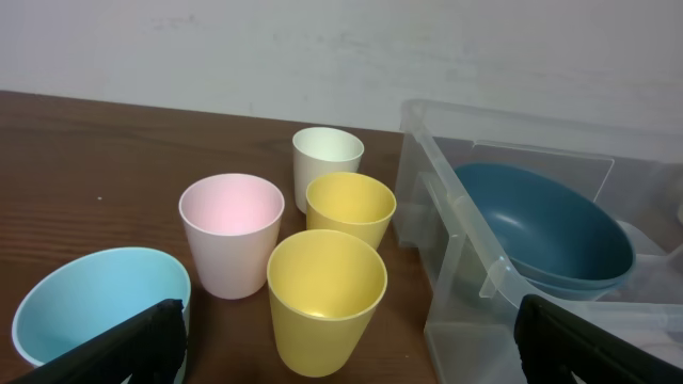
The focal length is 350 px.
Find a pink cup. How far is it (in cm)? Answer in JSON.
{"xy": [231, 207], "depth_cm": 29.5}
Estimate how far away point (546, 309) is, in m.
0.082
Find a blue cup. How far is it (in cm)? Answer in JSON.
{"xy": [114, 282], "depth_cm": 20.8}
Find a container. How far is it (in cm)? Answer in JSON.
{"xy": [617, 163], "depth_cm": 42.4}
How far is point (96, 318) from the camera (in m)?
0.205
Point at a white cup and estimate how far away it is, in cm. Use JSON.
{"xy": [328, 148], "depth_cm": 39.0}
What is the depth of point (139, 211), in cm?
35.3
